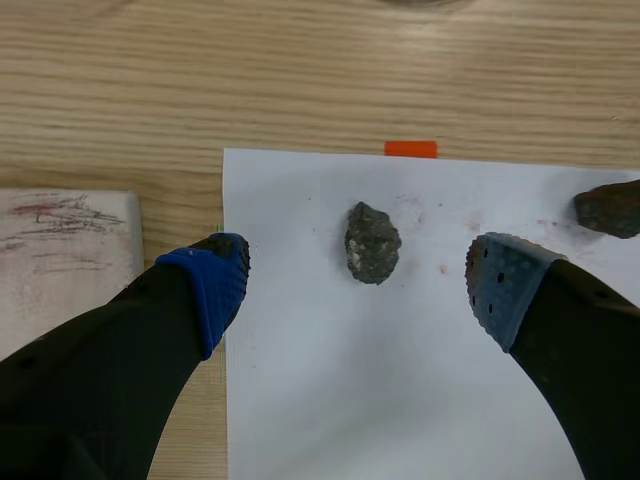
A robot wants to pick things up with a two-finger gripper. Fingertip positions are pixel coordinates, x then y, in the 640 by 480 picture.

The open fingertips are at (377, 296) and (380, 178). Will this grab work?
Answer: Yes

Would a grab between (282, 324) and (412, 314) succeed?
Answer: No

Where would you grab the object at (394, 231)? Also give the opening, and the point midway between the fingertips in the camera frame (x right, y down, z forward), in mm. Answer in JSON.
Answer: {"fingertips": [[316, 238], [418, 241]], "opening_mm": 41, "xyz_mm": [18, -3, 157]}

